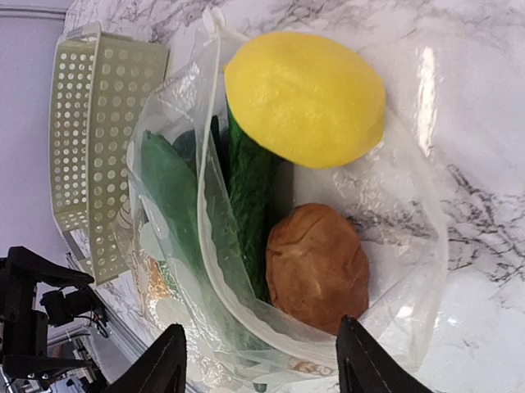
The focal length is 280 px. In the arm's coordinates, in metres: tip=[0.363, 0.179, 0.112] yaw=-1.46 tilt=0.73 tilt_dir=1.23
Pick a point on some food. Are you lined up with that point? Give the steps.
Food: pixel (316, 258)
Spot straight below the gripper: (323, 283)
Error right in the image ≈ -0.006 m
Error up in the image ≈ 0.012 m
Image right, in the arm's axes = (cos(yaw), sin(yaw)) = (cos(-1.46), sin(-1.46)) = (0.111, -0.994)
Image up, in the arm's axes = (-sin(yaw), cos(yaw)) = (0.994, 0.111)
Move = error right × image right + error up × image up = -0.006 × (0.111, -0.994) + 0.012 × (0.994, 0.111) = (0.011, 0.007) m
Goal = tip + move = (0.363, 0.179) + (0.011, 0.007) = (0.374, 0.186) m
Distance to move = √(0.011² + 0.007²) = 0.013 m
Lined up (within 0.02 m)? 0.013 < 0.02, so yes
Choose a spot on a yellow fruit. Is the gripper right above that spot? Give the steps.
Yellow fruit: pixel (307, 98)
Spot straight below the gripper: (323, 283)
Error right in the image ≈ -0.003 m
Error up in the image ≈ 0.087 m
Image right, in the arm's axes = (cos(yaw), sin(yaw)) = (cos(-1.46), sin(-1.46)) = (0.111, -0.994)
Image up, in the arm's axes = (-sin(yaw), cos(yaw)) = (0.994, 0.111)
Move = error right × image right + error up × image up = -0.003 × (0.111, -0.994) + 0.087 × (0.994, 0.111) = (0.086, 0.013) m
Goal = tip + move = (0.363, 0.179) + (0.086, 0.013) = (0.449, 0.192) m
Distance to move = √(0.086² + 0.013²) = 0.087 m
Lined up (within 0.02 m)? 0.087 ≥ 0.02, so no
